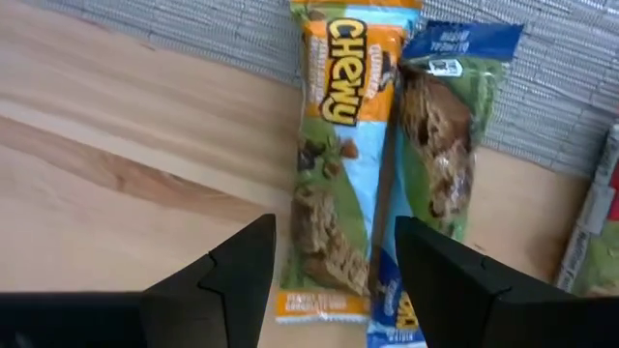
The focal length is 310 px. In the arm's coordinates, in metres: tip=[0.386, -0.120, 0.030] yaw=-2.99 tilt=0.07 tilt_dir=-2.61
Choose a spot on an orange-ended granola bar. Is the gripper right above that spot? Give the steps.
Orange-ended granola bar: at (335, 165)
Where the gripper would land: (338, 223)
Gap right in the picture: about -0.002 m
Gap up in the picture: about 0.022 m
Picture right, in the arm's axes = (cos(yaw), sin(yaw)) = (cos(-2.99), sin(-2.99)) = (-0.989, -0.151)
Picture up, in the arm's axes = (-sin(yaw), cos(yaw)) = (0.151, -0.989)
Move = gap right * picture right + gap up * picture up = -0.002 * (-0.989, -0.151) + 0.022 * (0.151, -0.989) = (0.005, -0.021) m
Goal = tip + move = (0.386, -0.120) + (0.005, -0.021) = (0.391, -0.141) m
Length of the move = sqrt(0.005^2 + (-0.021)^2) = 0.022 m
Lined up (within 0.02 m)? 0.022 >= 0.02, so no
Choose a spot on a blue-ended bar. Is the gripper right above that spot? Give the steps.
Blue-ended bar: at (440, 145)
Where the gripper would land: (338, 223)
Gap right in the picture: about 0.034 m
Gap up in the picture: about 0.029 m
Picture right, in the arm's axes = (cos(yaw), sin(yaw)) = (cos(-2.99), sin(-2.99)) = (-0.989, -0.151)
Picture up, in the arm's axes = (-sin(yaw), cos(yaw)) = (0.151, -0.989)
Move = gap right * picture right + gap up * picture up = 0.034 * (-0.989, -0.151) + 0.029 * (0.151, -0.989) = (-0.029, -0.034) m
Goal = tip + move = (0.386, -0.120) + (-0.029, -0.034) = (0.357, -0.154) m
Length of the move = sqrt((-0.029)^2 + (-0.034)^2) = 0.045 m
Lined up (within 0.02 m)? 0.045 >= 0.02, so no
